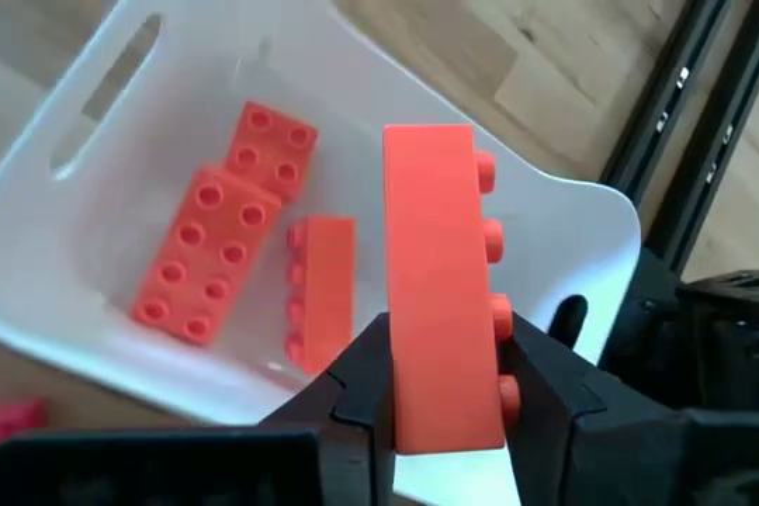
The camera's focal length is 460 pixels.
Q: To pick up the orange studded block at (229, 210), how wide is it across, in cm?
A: approximately 3.2 cm
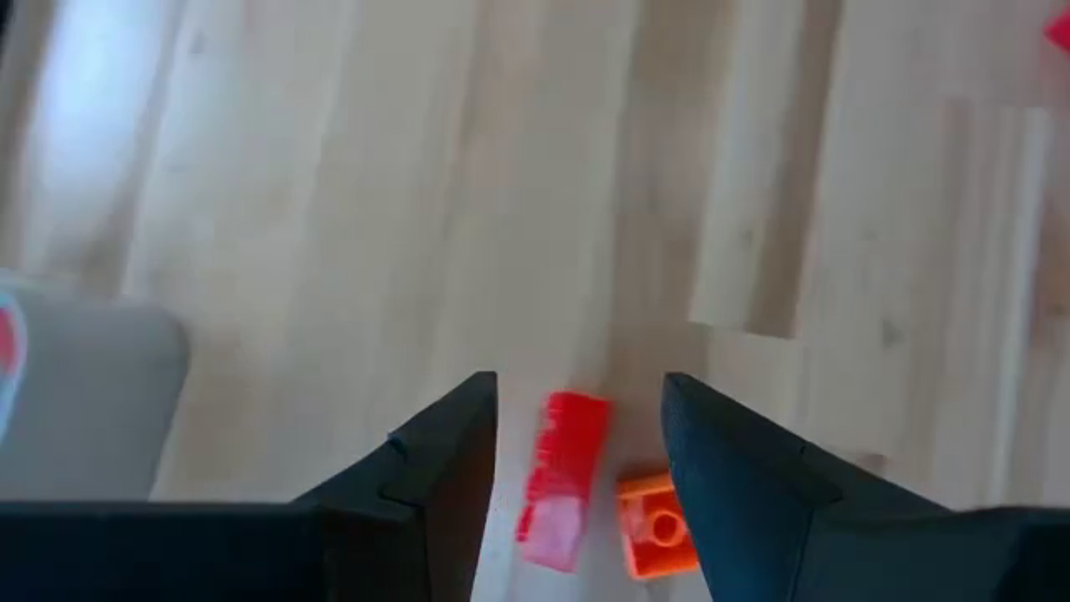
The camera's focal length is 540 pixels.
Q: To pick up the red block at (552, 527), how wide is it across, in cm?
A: approximately 2.4 cm
